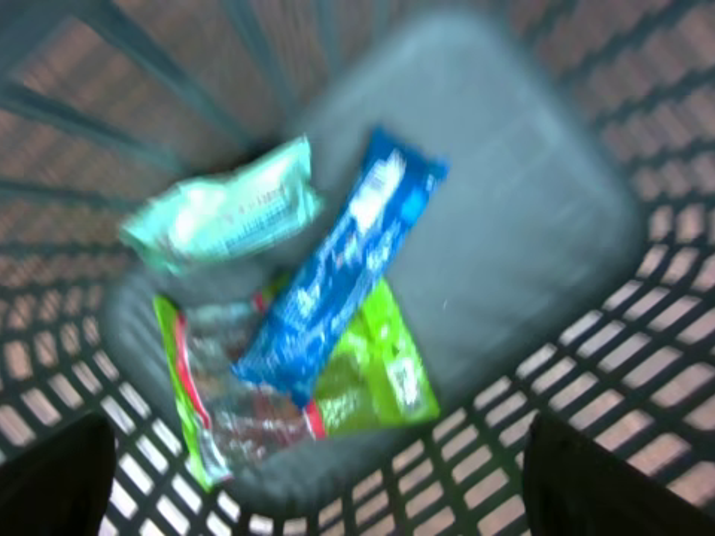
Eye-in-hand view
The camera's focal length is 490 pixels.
**how far away is the point at column 292, row 224 from the camera in this shot**
327 mm

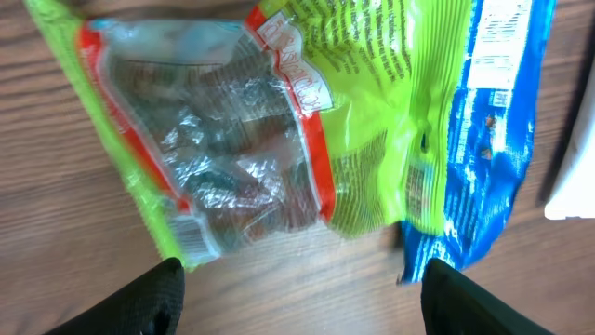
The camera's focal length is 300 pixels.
**how far away is the point at column 571, row 153 from the camera in this shot**
173 mm

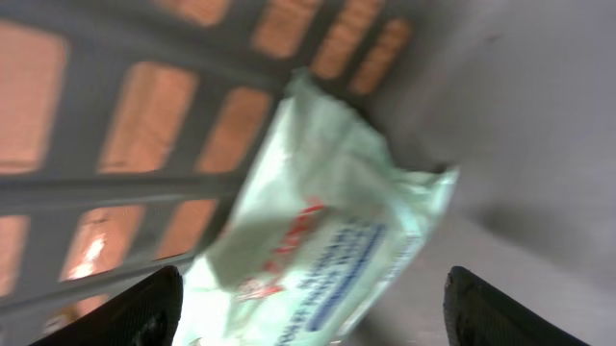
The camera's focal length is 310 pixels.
**how far away is the point at column 402, row 171 from the camera in this shot**
127 mm

